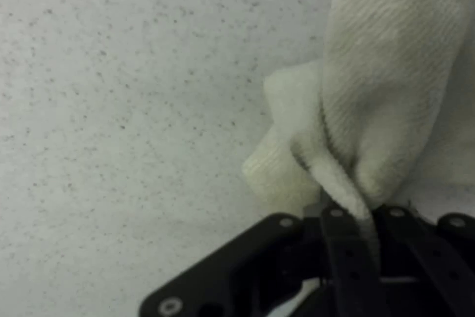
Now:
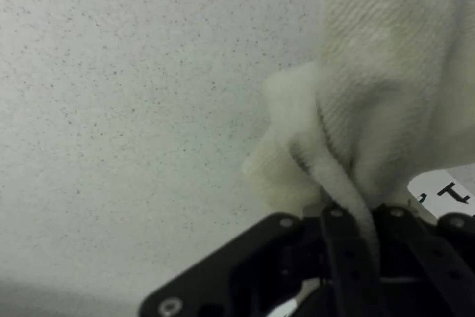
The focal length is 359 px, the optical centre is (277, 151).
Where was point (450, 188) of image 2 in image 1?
out of view
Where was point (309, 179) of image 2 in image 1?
moved
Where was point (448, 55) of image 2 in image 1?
moved
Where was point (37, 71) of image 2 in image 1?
[214, 109]
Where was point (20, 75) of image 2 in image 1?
[191, 121]
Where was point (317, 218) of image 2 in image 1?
on the gripper
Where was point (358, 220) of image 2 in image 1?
on the gripper
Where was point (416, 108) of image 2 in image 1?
moved
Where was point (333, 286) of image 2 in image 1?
on the gripper
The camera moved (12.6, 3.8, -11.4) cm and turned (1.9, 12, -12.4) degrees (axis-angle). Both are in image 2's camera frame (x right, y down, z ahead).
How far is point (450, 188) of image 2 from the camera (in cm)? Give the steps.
Match in image 1: out of view, so can't triangulate
Depth ≈ 38.3 cm
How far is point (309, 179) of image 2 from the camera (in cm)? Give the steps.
Match in image 1: it moved, so can't triangulate
Depth ≈ 15.6 cm
